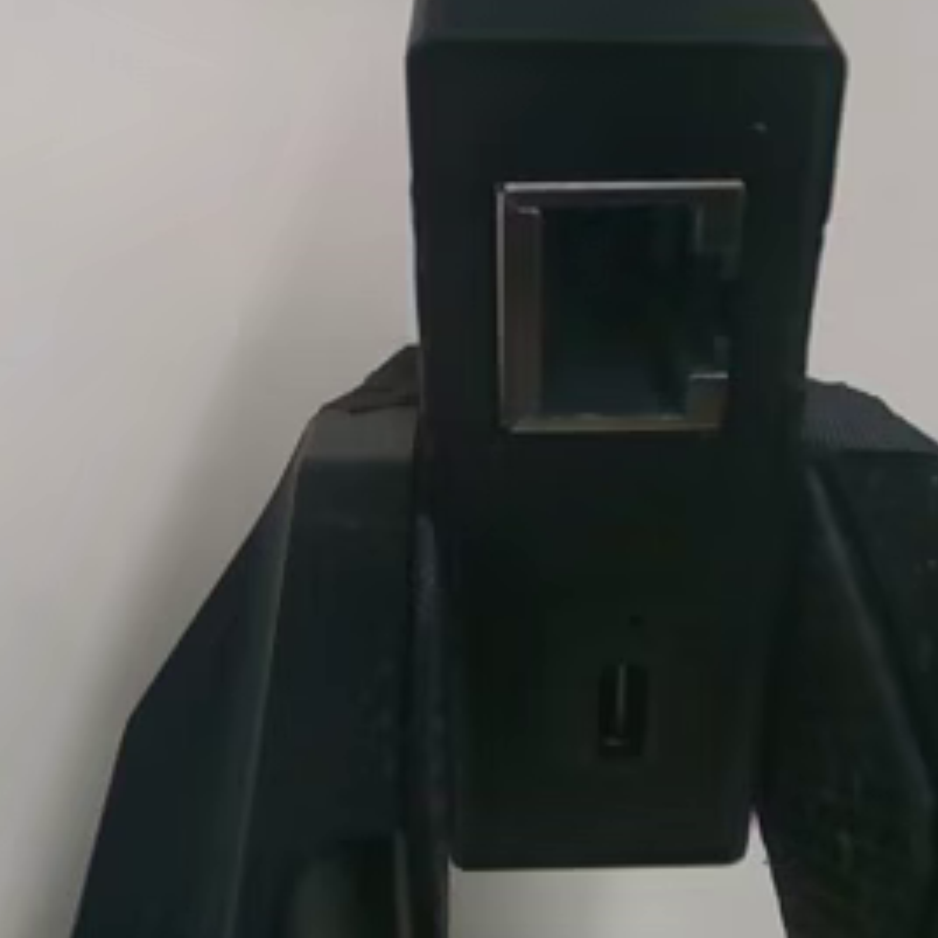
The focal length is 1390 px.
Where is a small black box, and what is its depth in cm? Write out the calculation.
Pixel: (621, 50)
Edges: (421, 334), (806, 334)
Size in the image = 806 − 421 = 385 px
Actual size ≈ 2.0 cm
Depth = focal length × actual size ÷ size in the image = 1390 × 2.0 ÷ 385 = 7.2 cm
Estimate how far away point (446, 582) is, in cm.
7.5
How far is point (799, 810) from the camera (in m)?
0.076
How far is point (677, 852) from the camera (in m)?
0.084
